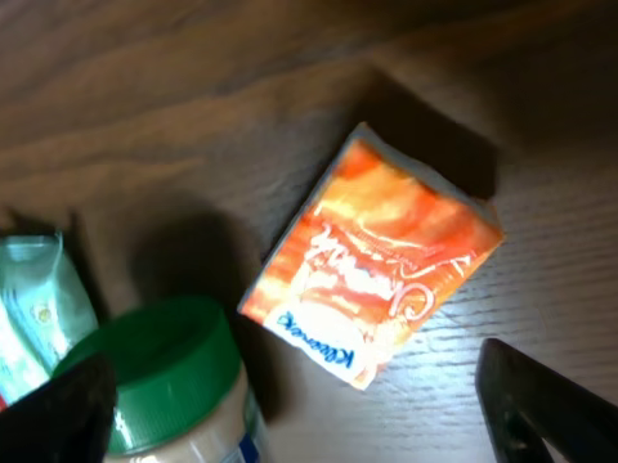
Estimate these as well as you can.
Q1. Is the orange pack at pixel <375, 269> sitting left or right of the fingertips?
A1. right

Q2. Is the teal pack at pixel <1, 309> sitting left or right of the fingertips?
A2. left

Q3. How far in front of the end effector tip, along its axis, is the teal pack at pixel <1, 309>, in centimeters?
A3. 8.2 centimeters

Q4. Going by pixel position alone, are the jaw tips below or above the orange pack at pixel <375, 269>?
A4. below

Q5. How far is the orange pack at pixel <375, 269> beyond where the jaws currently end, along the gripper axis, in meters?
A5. 0.037 meters

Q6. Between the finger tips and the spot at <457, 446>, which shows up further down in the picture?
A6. the spot at <457, 446>

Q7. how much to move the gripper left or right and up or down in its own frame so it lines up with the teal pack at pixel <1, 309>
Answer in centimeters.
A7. left 12.9 centimeters, down 3.9 centimeters

